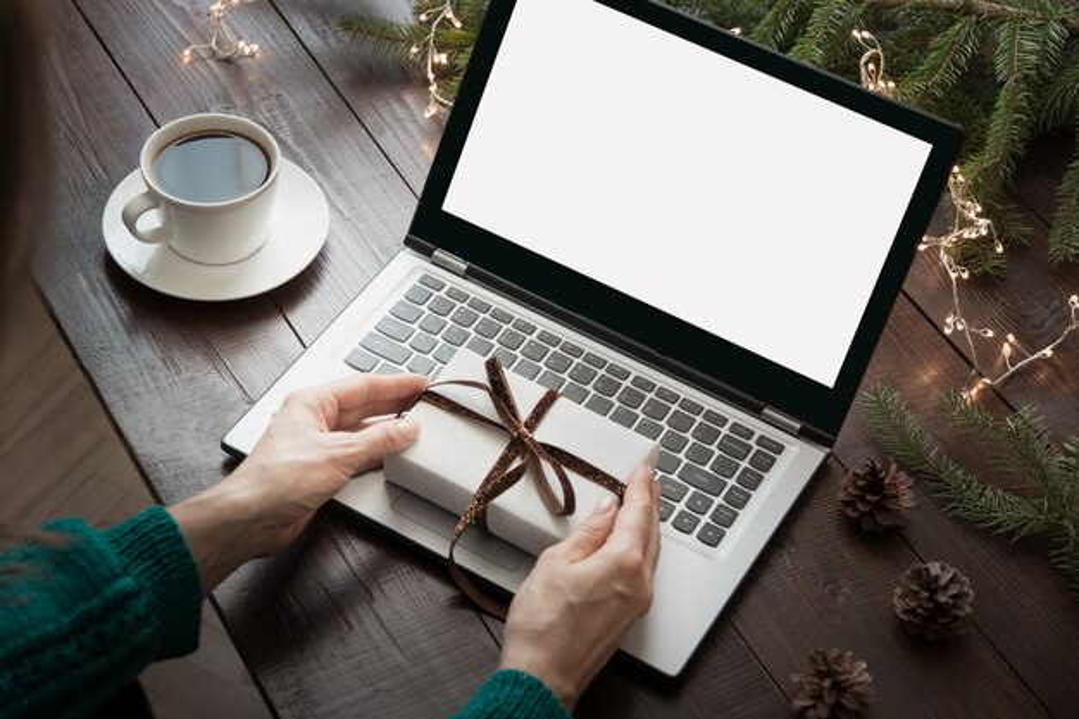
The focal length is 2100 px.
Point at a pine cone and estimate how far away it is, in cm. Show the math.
Location: (933, 600)
Opposite edges: (900, 581), (969, 619)
Size in pixels = √((969 - 900)² + (619 - 581)²) = 79 px
Actual size ≈ 4.9 cm
Depth = focal length × actual size / size in pixels = 2100 × 4.9 / 79 = 130.3 cm
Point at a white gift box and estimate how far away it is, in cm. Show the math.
Location: (481, 445)
Opposite edges: (388, 459), (654, 462)
Size in pixels = √((654 - 388)² + (462 - 459)²) = 266 px
Actual size ≈ 16.5 cm
Depth = focal length × actual size / size in pixels = 2100 × 16.5 / 266 = 130.3 cm
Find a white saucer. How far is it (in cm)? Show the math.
Location: (235, 276)
Opposite edges: (114, 259), (328, 231)
Size in pixels = √((328 - 114)² + (259 - 231)²) = 216 px
Actual size ≈ 14.7 cm
Depth = focal length × actual size / size in pixels = 2100 × 14.7 / 216 = 142.9 cm
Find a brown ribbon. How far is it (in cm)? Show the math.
Location: (512, 464)
Opposite edges: (492, 357), (505, 612)
Size in pixels = √((505 - 492)² + (612 - 357)²) = 255 px
Actual size ≈ 15.7 cm
Depth = focal length × actual size / size in pixels = 2100 × 15.7 / 255 = 129.3 cm
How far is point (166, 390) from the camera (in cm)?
137.4
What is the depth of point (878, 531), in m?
1.35
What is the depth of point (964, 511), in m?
1.36
